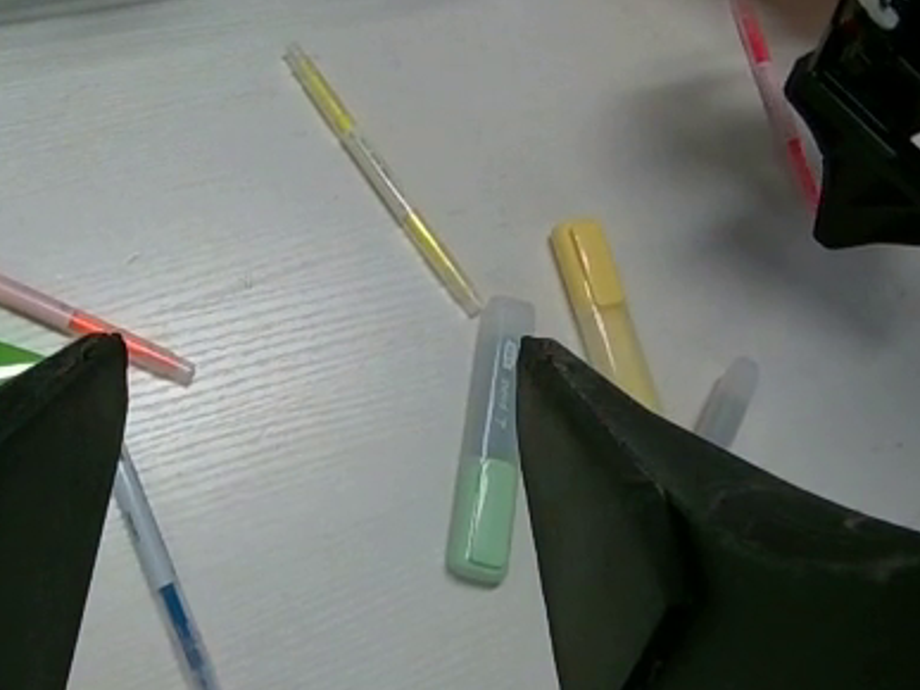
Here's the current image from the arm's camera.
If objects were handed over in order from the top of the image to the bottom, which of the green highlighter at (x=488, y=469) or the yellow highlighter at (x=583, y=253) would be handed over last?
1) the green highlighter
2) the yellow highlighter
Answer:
1
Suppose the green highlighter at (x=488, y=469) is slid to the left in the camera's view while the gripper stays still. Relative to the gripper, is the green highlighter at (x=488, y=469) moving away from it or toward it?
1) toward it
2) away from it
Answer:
1
